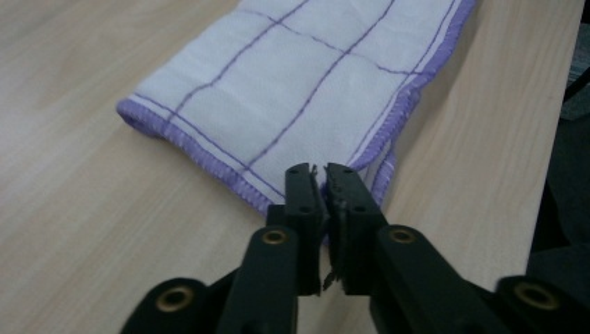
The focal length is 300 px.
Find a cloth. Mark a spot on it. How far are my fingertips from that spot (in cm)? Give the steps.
Where the fingertips would meet: at (320, 187), depth ~ 11.4 cm
Cloth: at (287, 91), depth ~ 15.4 cm
Forward = object depth - fingertip depth = 15.4 - 11.4 = 4.0 cm
Right of the fingertips ~ -1.4 cm
Down from the fingertips ~ -4.6 cm
Total distance = sqrt(forward**2 + right**2 + down**2) = sqrt(4.0**2 + (-1.4)**2 + (-4.6)**2) = 6.3 cm
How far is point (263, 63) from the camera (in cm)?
16.6
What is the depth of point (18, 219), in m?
0.131
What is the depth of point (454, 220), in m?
0.124
